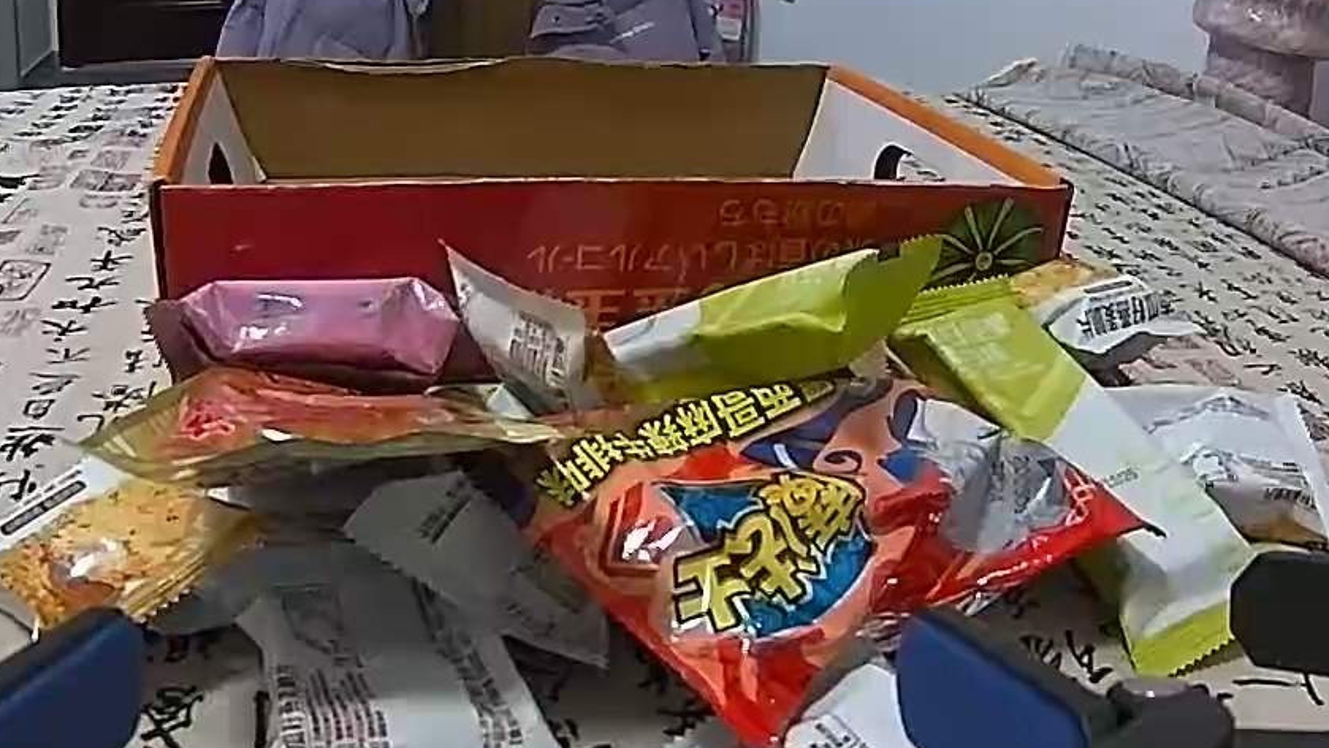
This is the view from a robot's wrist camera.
The pink packet near column 292, row 325 sits 0.312 metres from the camera.
The shallow red cardboard box near column 616, row 190 lies at roughly 0.369 metres from the camera.
The camera sees the white packet near column 441, row 533 at a depth of 0.252 metres.
The length of the white packet near column 441, row 533 is about 0.062 metres.
